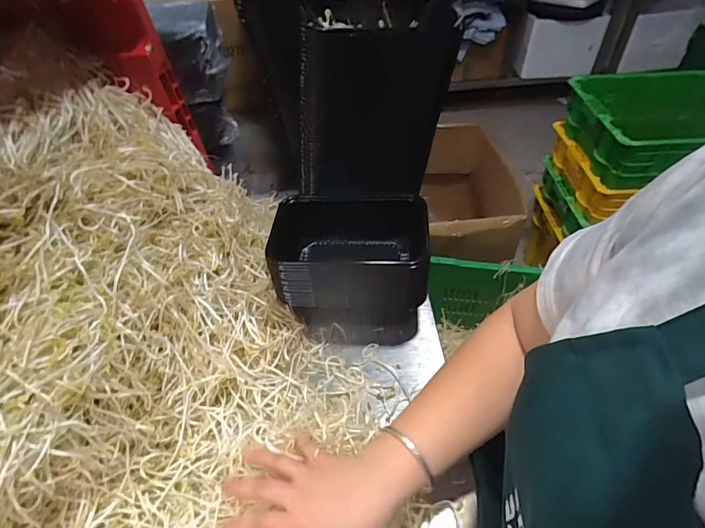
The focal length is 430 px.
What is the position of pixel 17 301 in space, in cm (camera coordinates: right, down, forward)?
(-30.3, 3.4, 38.6)

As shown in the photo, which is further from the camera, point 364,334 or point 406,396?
point 364,334

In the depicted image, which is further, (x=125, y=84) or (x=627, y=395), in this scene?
(x=125, y=84)

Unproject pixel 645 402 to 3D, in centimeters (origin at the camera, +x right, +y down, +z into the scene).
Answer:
(13.6, 6.4, 19.7)

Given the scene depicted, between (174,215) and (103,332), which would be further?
(174,215)

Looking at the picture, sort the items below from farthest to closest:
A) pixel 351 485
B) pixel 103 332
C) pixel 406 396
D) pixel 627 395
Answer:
pixel 406 396, pixel 103 332, pixel 351 485, pixel 627 395

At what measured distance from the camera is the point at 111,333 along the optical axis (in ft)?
1.376

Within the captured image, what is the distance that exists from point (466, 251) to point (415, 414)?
2.977 ft

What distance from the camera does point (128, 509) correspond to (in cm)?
40.4

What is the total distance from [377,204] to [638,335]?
35.0 centimetres

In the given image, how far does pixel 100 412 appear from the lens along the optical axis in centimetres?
39.7

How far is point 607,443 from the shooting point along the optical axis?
203 mm

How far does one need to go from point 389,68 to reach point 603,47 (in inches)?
88.40

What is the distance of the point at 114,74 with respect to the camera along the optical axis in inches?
21.42

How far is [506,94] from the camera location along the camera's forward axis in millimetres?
2490

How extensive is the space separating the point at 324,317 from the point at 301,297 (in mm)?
81

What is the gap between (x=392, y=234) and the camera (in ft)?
1.799

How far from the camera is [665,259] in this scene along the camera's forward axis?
0.221 meters

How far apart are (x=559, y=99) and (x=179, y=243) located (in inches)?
102.48

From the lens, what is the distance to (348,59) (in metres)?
0.467

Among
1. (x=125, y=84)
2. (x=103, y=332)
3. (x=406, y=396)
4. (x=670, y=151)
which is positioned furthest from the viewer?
(x=670, y=151)

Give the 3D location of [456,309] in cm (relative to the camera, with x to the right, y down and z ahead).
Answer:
(25.0, 11.0, 102.9)

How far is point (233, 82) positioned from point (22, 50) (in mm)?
539
